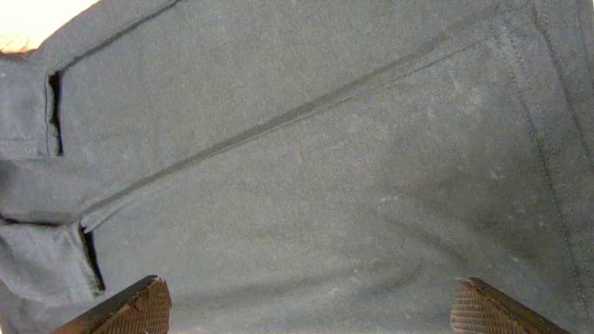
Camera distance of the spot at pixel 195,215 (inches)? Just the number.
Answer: 12.0
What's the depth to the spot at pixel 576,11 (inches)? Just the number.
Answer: 6.4
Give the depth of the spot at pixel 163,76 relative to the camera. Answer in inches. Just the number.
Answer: 11.3
